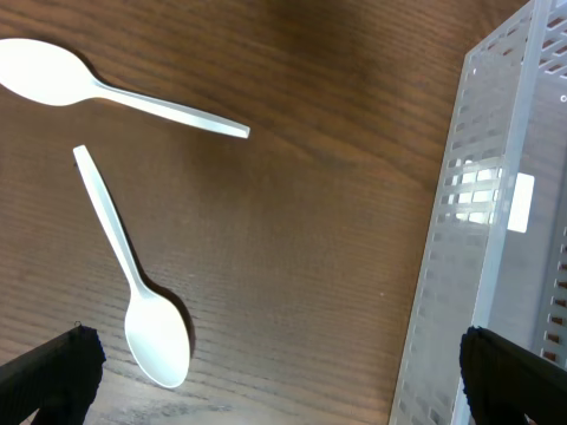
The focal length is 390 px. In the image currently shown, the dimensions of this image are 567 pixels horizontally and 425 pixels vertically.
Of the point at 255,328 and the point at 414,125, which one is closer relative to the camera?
the point at 255,328

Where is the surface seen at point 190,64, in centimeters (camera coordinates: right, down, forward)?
(-6.5, -10.4, 26.6)

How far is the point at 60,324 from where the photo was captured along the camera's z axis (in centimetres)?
25.0

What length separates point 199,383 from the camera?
264 mm

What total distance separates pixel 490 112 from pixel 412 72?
2.95 inches

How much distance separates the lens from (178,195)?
10.38 inches

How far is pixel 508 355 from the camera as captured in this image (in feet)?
0.25

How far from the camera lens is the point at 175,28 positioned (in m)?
0.27

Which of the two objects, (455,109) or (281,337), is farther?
(455,109)

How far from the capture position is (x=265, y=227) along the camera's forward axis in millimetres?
273

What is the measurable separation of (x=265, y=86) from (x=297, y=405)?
0.756 feet

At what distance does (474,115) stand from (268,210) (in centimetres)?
15.6

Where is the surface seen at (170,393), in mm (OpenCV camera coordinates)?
(-78, 125, 261)

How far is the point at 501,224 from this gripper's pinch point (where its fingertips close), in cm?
16.5

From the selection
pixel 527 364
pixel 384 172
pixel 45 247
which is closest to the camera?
pixel 527 364

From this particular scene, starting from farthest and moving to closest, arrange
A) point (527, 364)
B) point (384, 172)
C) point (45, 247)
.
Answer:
point (384, 172), point (45, 247), point (527, 364)

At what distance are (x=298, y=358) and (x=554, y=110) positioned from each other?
281mm

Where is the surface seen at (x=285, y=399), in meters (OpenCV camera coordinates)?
(0.001, 0.134, 0.274)

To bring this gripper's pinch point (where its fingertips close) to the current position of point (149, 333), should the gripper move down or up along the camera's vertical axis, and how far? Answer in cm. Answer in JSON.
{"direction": "down", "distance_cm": 4.8}

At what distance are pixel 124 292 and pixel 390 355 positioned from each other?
7.76 inches

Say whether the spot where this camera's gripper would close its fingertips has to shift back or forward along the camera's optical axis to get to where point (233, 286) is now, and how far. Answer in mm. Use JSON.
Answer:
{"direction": "forward", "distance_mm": 174}

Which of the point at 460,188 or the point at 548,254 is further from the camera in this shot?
the point at 548,254

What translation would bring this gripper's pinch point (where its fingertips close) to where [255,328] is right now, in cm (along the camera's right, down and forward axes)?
(-1.7, 4.8, 17.6)

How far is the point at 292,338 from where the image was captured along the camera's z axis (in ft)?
0.90

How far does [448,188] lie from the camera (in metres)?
0.28

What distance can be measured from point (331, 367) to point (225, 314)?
87 millimetres

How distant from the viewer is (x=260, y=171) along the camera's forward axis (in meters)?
0.27
